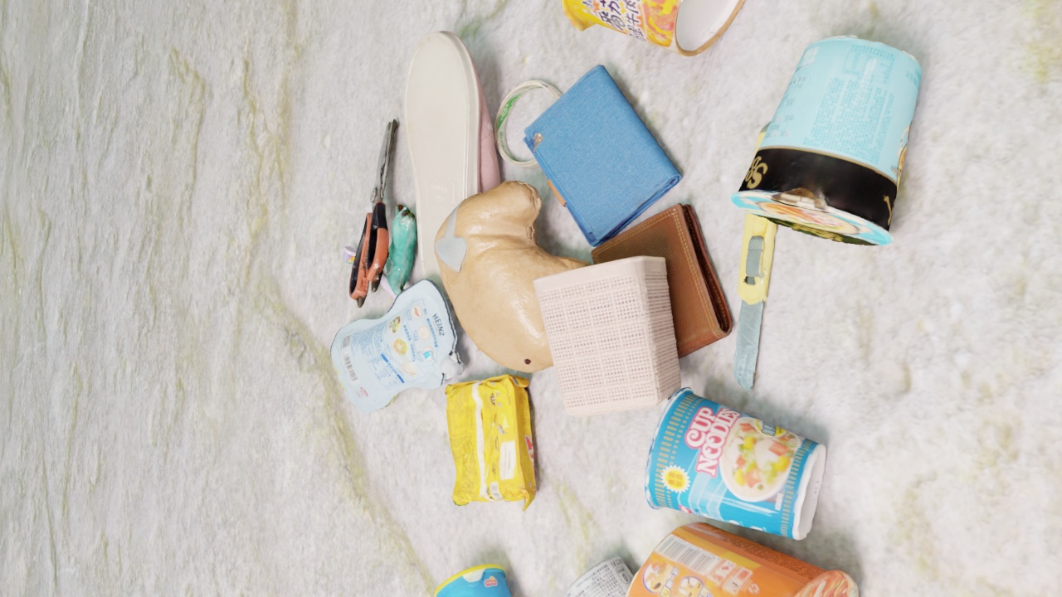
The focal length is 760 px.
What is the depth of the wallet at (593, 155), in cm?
68.5
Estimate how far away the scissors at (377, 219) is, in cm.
85.5
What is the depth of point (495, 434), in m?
0.725
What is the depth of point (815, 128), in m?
0.472
